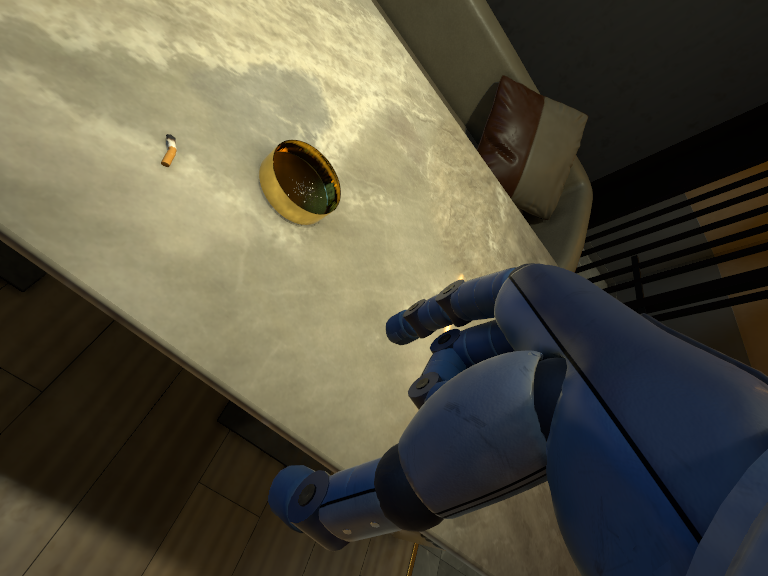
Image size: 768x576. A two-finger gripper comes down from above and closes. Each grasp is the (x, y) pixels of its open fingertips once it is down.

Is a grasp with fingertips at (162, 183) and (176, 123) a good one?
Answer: Yes

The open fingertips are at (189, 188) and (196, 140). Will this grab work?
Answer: No

